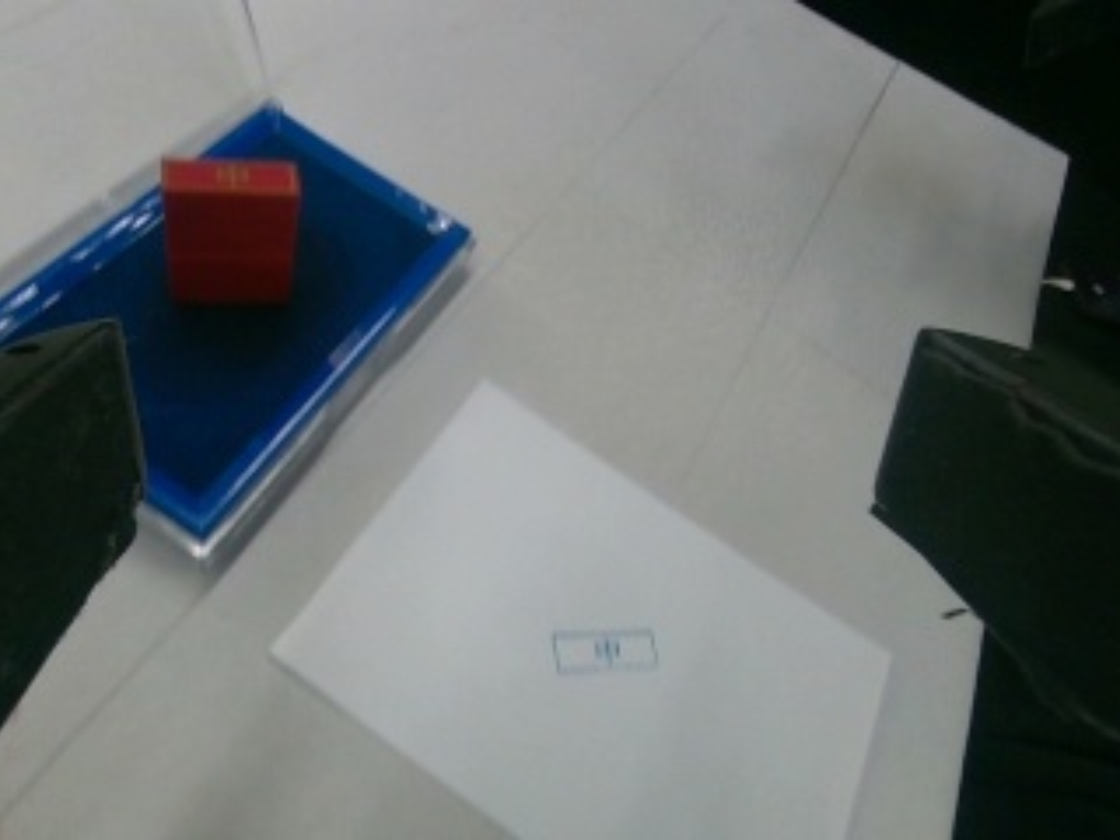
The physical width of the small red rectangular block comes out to 31 mm.
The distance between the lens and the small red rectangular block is 190 mm.
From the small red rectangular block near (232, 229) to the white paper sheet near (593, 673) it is 148 mm.
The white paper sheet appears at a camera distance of 202 mm.
